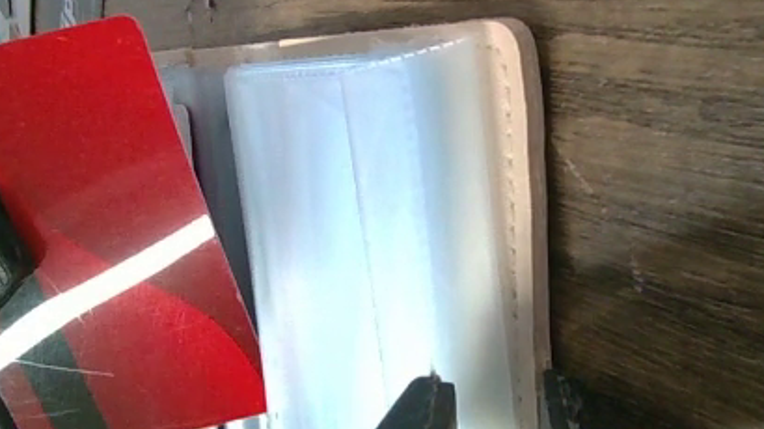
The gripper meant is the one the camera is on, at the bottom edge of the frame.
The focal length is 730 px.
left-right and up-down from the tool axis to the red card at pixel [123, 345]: 0.075 m left, 0.023 m down
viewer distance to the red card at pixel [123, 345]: 0.144 m
